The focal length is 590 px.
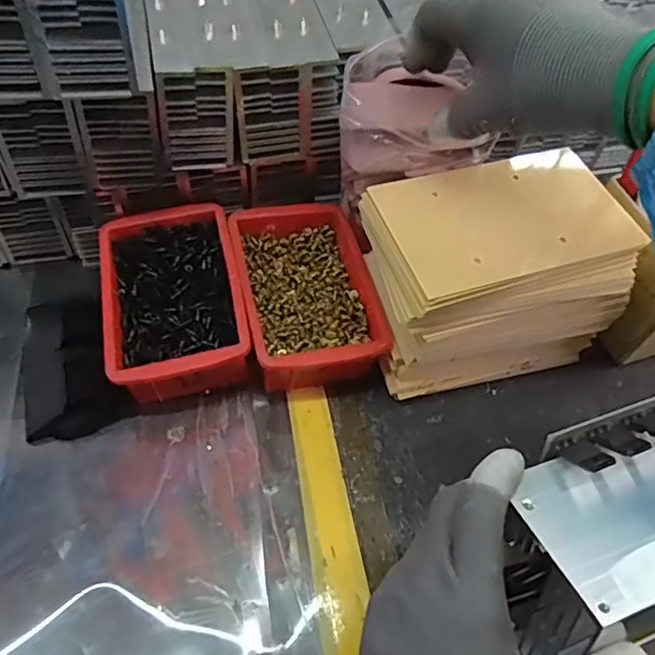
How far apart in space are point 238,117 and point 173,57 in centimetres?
5.7

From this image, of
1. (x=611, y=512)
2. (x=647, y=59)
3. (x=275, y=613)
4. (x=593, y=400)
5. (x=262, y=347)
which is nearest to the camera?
(x=647, y=59)

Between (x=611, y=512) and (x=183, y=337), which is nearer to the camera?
(x=611, y=512)

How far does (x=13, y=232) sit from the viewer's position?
1.514 feet

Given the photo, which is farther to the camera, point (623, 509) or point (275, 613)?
point (275, 613)

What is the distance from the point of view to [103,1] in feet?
1.024

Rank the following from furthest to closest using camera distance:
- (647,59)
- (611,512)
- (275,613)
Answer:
(275,613)
(611,512)
(647,59)

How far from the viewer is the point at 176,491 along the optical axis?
396 millimetres

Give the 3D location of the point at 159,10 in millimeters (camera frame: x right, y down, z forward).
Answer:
(-118, -223, 411)

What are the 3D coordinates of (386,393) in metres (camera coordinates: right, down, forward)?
(0.045, 0.051, 0.449)

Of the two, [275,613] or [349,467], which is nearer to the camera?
[275,613]

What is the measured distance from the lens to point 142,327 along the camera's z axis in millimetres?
426

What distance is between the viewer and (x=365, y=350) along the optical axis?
1.354ft

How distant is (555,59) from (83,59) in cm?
25.6

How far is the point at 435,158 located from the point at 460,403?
0.606ft

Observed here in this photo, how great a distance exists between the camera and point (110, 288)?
42.7cm

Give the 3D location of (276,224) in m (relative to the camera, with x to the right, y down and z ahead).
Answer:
(-0.042, -0.085, 0.482)

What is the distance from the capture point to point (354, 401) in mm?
445

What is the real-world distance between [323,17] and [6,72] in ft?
0.730

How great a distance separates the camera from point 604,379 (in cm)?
47.7

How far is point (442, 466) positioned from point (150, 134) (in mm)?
310

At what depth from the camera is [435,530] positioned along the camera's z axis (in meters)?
0.287

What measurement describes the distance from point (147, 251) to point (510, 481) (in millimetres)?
315
